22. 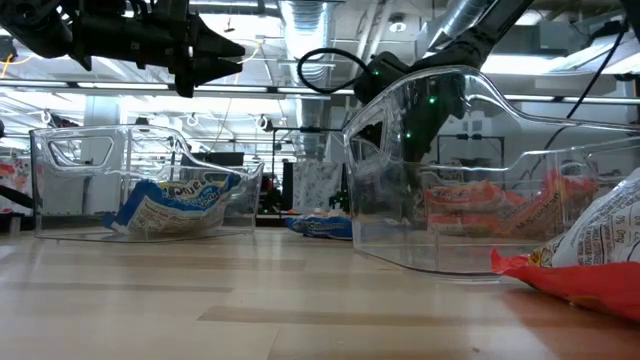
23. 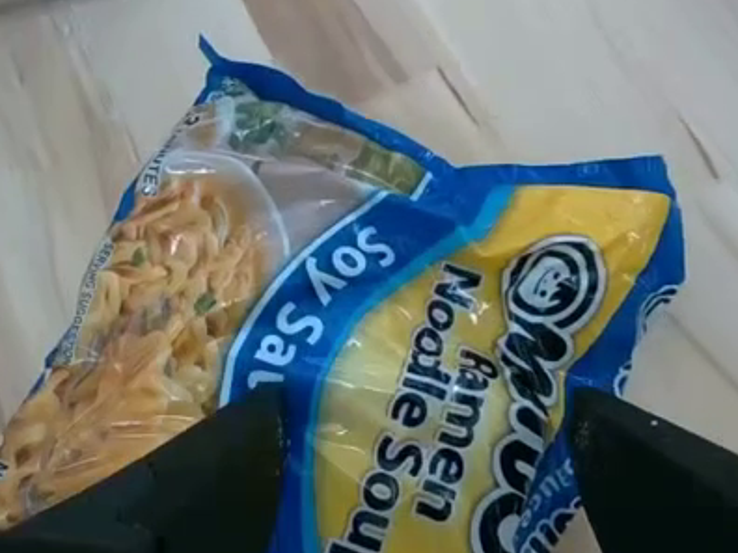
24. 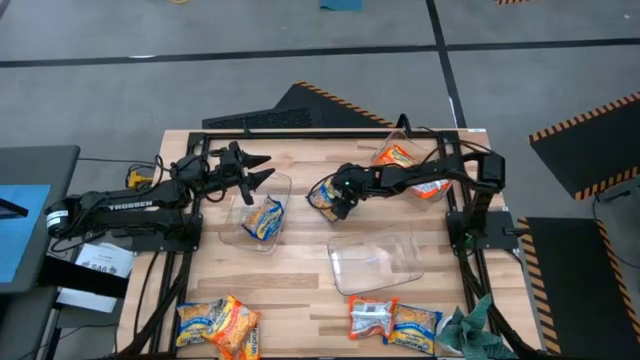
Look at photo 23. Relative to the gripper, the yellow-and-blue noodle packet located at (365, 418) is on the left.
